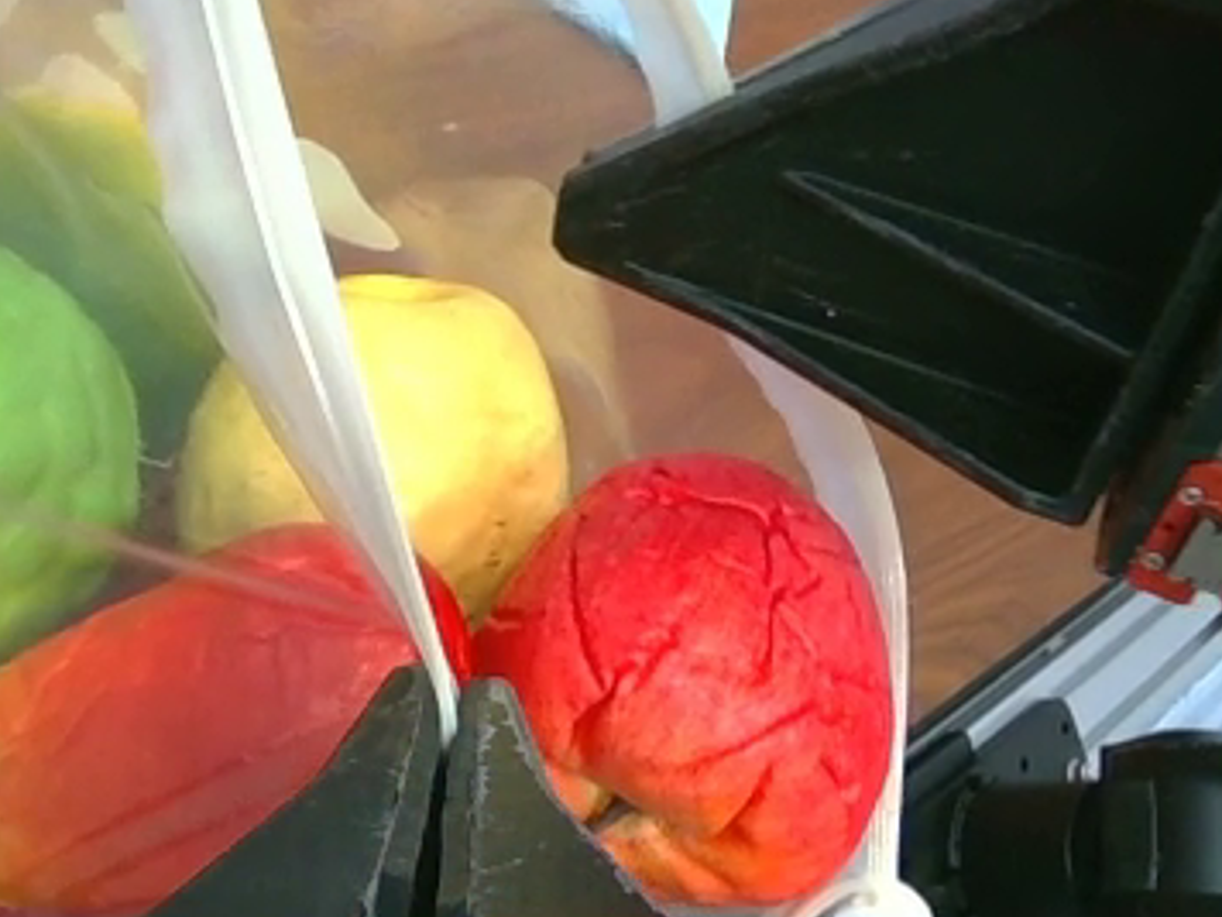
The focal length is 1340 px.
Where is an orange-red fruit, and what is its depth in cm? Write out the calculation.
Location: (684, 637)
Edges: (565, 520), (861, 835)
Span in pixels = sqrt((861 - 565)^2 + (835 - 520)^2) = 432 px
Real span: about 6.2 cm
Distance from the camera = focal length * real span / span in pixels = 1340 * 6.2 / 432 = 19.2 cm
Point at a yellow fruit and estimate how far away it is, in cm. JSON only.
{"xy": [461, 396], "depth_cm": 21.0}
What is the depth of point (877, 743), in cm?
19.3
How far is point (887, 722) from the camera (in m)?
0.197
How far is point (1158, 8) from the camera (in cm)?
13.2
